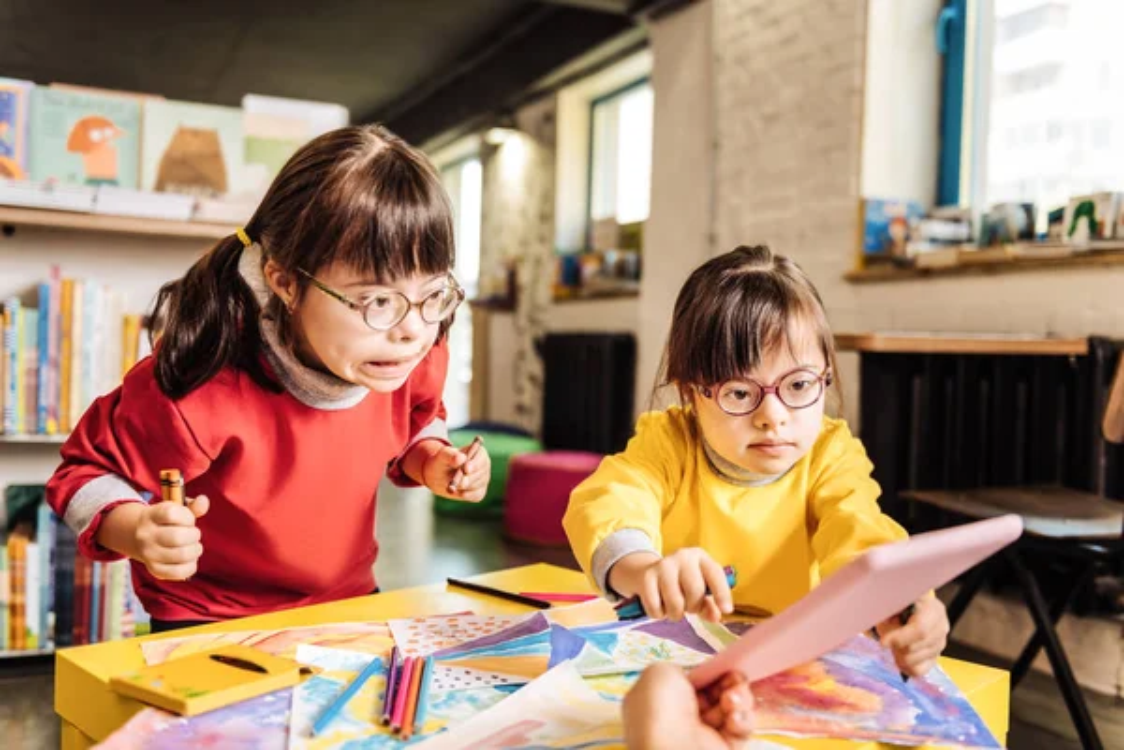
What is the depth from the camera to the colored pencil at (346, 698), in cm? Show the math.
Edges: (382, 659), (311, 733)
Actual size parallel to the image plane ≈ 7.4 cm
Size in pixels = √((382 − 311)² + (733 − 659)²) = 103 px
Focal length ≈ 970 px
Distance = focal length × actual size / size in pixels = 970 × 7.4 / 103 = 69.7 cm
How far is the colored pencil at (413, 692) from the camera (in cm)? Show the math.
Edges: (419, 656), (405, 738)
Actual size parallel to the image plane ≈ 5.9 cm
Size in pixels = √((419 − 405)² + (738 − 656)²) = 83 px
Distance = focal length × actual size / size in pixels = 970 × 5.9 / 83 = 69.0 cm
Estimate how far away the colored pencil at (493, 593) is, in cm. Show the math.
Edges: (446, 580), (551, 606)
Actual size parallel to the image plane ≈ 11.7 cm
Size in pixels = √((551 − 446)² + (606 − 580)²) = 108 px
Distance = focal length × actual size / size in pixels = 970 × 11.7 / 108 = 105.1 cm
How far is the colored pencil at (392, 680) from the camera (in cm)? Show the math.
Edges: (397, 645), (386, 725)
Actual size parallel to the image plane ≈ 6.1 cm
Size in pixels = √((397 − 386)² + (725 − 645)²) = 81 px
Distance = focal length × actual size / size in pixels = 970 × 6.1 / 81 = 73.0 cm
